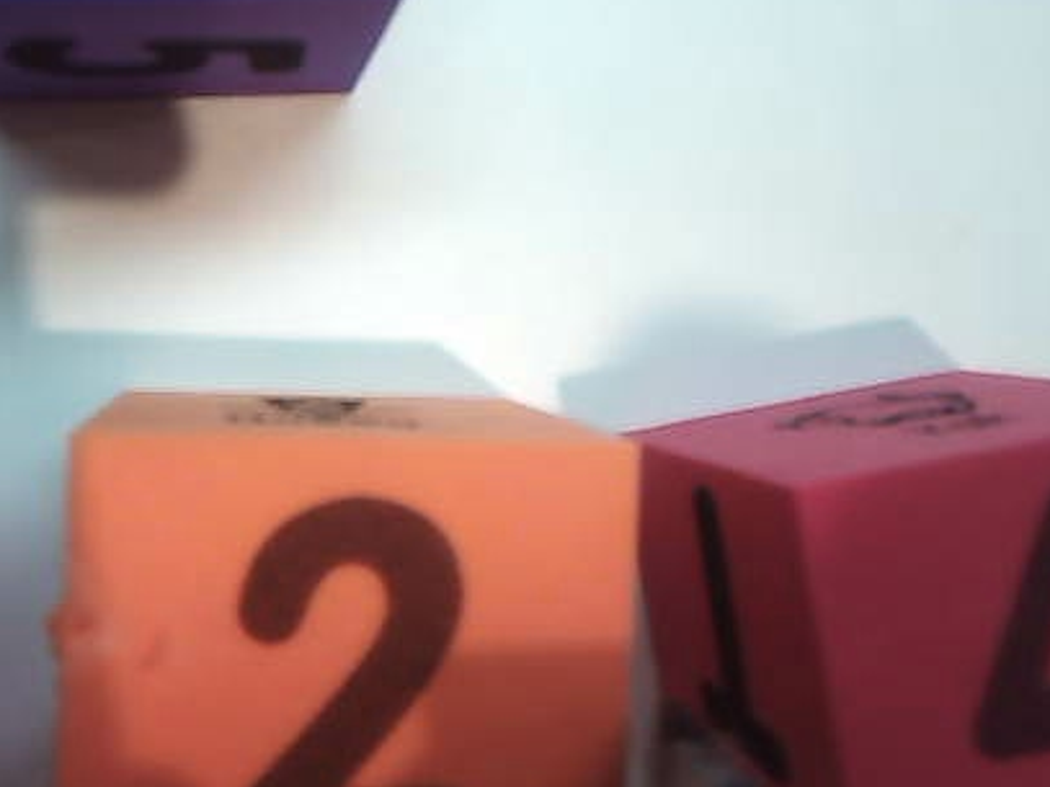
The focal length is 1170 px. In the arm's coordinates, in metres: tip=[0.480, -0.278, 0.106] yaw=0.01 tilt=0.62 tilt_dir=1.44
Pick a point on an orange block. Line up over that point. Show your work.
Orange block: at (346, 623)
Going straight down, the gripper lands at: (268, 722)
Gap right in the picture ~ 0.007 m
Gap up in the picture ~ 0.009 m
Picture right, in the arm's axes = (cos(yaw), sin(yaw)) = (cos(0.01), sin(0.01)) = (1.000, 0.010)
Picture up, in the arm's axes = (-sin(yaw), cos(yaw)) = (-0.010, 1.000)
Move = gap right * picture right + gap up * picture up = 0.007 * (1.000, 0.010) + 0.009 * (-0.010, 1.000) = (0.007, 0.009) m
Target = tip + move = (0.480, -0.278) + (0.007, 0.009) = (0.487, -0.269) m
Distance to move = sqrt(0.007**2 + 0.009**2) = 0.011 m
Lined up to begin with (within 0.02 m)? 0.011 < 0.02, so yes
